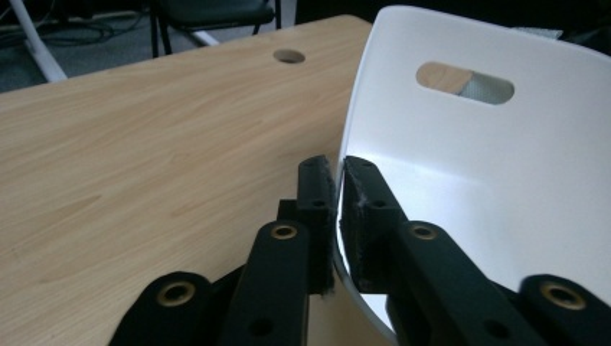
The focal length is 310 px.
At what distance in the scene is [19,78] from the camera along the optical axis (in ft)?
4.324

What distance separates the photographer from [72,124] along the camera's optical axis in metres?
0.313

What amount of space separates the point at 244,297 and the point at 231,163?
262 millimetres

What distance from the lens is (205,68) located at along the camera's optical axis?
42.6 cm

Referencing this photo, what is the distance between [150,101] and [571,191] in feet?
1.313

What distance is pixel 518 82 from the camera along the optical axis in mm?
228

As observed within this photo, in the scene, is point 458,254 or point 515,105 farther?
point 515,105

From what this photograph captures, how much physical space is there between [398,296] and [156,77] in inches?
16.27

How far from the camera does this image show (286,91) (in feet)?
1.348

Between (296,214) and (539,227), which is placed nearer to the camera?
(296,214)

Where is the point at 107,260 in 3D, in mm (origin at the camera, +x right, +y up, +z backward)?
(-141, -62, -222)

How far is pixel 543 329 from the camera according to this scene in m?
0.052

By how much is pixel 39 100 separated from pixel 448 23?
404 millimetres

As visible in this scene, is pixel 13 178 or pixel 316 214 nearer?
pixel 316 214

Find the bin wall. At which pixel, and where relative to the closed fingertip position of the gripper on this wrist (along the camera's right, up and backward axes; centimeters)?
(434, 144), offset (9.8, 3.1, -14.7)

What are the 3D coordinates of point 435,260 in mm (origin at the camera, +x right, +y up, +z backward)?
(26, -17, -62)

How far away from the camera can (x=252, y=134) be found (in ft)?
1.118

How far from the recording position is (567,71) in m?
0.212
